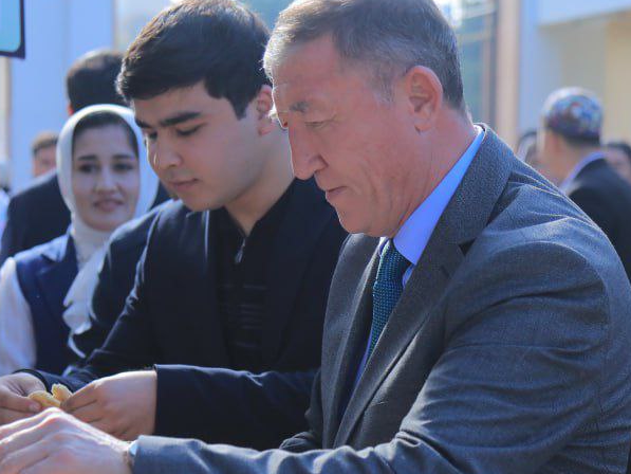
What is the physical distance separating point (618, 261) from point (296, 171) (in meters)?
0.51

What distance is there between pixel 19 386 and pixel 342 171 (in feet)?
3.09

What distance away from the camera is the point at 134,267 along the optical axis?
300 cm

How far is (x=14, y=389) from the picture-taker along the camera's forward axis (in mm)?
2400

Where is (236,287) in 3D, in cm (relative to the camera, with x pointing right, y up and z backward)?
(-17, -11, -259)

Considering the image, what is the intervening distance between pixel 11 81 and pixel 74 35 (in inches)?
36.1

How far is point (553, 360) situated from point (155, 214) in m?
1.56

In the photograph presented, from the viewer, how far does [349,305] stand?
2048 millimetres

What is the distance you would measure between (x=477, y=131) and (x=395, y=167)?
18 centimetres

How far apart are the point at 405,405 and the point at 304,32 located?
567 mm

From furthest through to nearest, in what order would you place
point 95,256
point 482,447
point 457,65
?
1. point 95,256
2. point 457,65
3. point 482,447

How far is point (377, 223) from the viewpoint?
1886 millimetres

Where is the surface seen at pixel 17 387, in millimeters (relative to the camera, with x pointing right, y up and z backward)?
(-586, -296, -2420)

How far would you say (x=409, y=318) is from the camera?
178 centimetres

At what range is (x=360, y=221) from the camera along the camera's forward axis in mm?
1881

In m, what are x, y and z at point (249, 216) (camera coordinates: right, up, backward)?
(-0.14, 0.04, -2.59)

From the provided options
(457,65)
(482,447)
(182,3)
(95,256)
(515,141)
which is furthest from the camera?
(515,141)

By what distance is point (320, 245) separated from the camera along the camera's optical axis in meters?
2.48

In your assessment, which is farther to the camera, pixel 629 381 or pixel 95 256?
pixel 95 256

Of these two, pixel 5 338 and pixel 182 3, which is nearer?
pixel 182 3

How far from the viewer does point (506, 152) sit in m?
1.91

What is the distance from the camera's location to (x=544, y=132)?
19.4 feet

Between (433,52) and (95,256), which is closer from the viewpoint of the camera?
(433,52)
